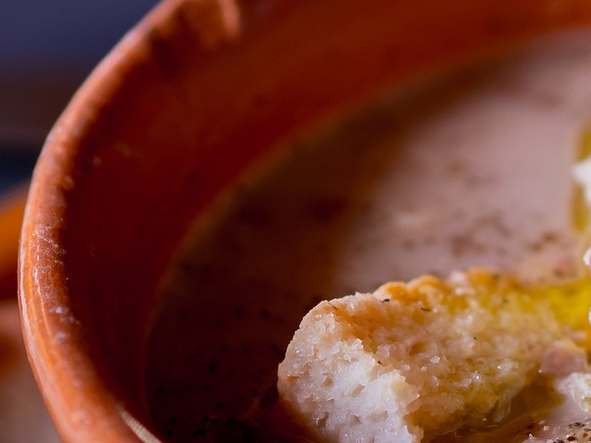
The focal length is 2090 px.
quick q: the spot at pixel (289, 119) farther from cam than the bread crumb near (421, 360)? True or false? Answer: True
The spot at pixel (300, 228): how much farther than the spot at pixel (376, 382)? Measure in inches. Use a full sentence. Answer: The depth offset of the spot at pixel (300, 228) relative to the spot at pixel (376, 382) is 1.5 inches.
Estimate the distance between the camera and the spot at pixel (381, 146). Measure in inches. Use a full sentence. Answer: Looking through the camera, the spot at pixel (381, 146) is about 9.9 inches away.
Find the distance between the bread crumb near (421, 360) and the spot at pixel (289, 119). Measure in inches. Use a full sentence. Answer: The segment joining the bread crumb near (421, 360) and the spot at pixel (289, 119) has a length of 2.3 inches.
